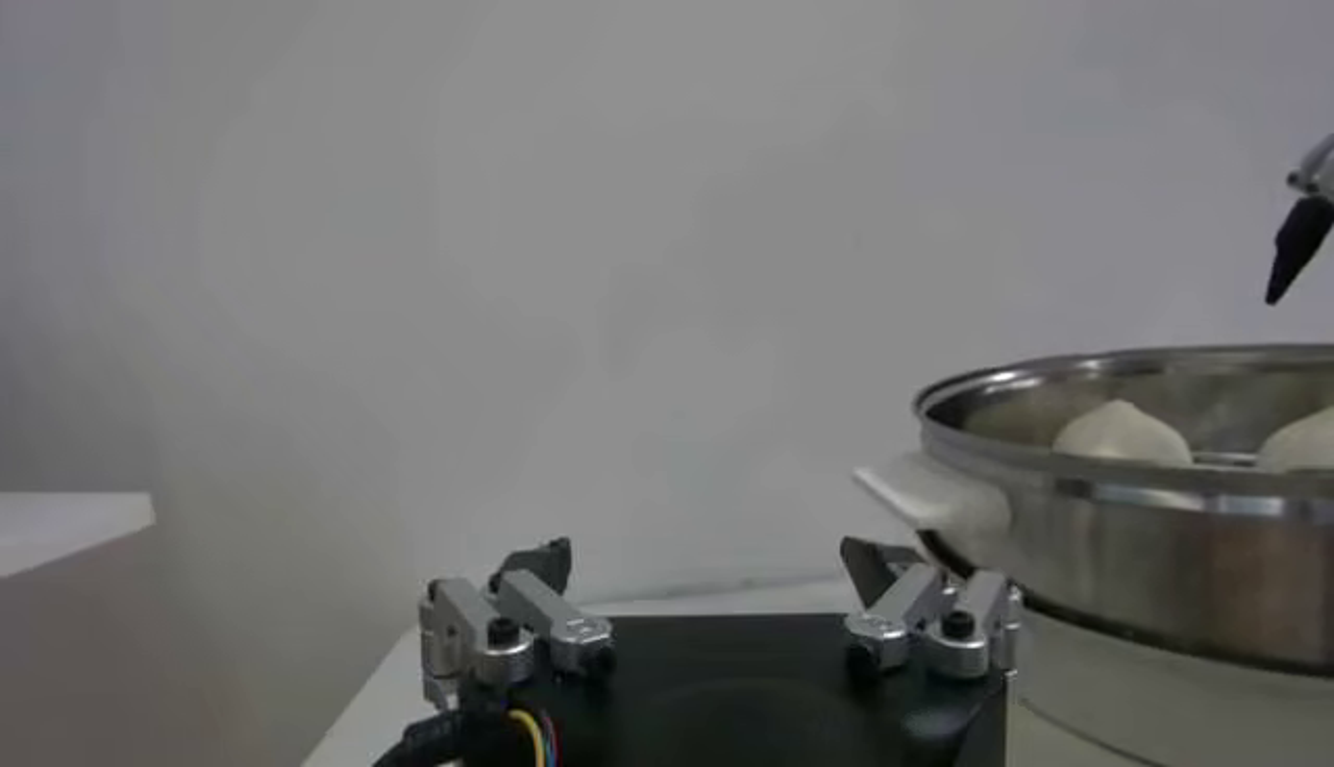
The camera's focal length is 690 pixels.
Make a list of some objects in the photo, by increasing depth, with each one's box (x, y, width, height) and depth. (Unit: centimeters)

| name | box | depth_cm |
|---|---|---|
| metal steamer pot | [859, 346, 475, 329] | 23.4 |
| white steamed bun | [1053, 400, 139, 67] | 40.8 |

